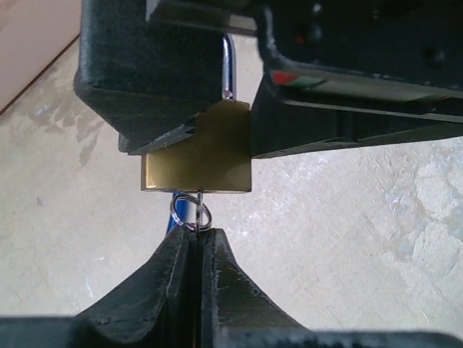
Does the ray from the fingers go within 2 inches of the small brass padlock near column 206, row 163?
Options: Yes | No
Yes
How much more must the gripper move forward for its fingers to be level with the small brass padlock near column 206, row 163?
1.1 centimeters
